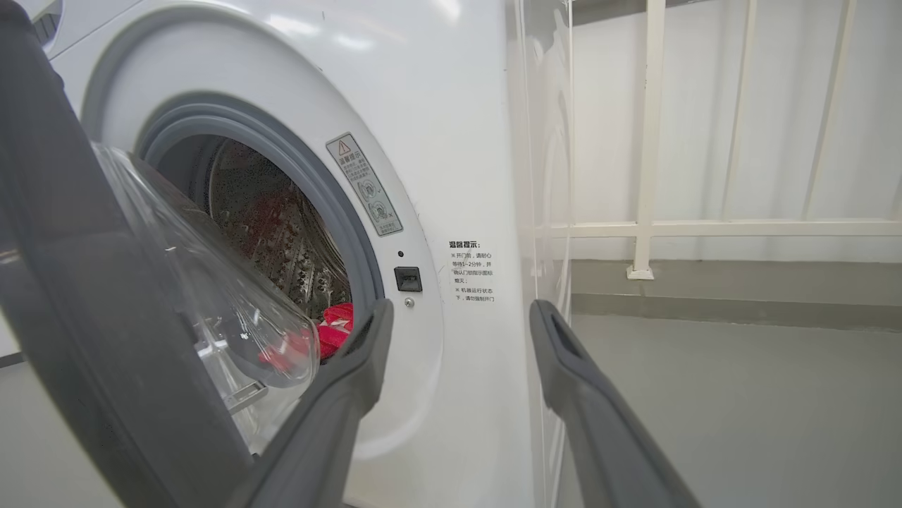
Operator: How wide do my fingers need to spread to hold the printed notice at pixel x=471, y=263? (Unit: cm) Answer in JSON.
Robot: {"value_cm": 3.2}
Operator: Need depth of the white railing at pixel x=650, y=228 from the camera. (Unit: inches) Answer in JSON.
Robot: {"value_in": 40.0}
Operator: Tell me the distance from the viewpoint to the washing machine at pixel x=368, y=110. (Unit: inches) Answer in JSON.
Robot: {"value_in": 8.7}
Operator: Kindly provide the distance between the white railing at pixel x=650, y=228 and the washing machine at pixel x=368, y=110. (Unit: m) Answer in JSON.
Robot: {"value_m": 1.028}
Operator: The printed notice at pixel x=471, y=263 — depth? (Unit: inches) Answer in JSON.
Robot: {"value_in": 9.4}
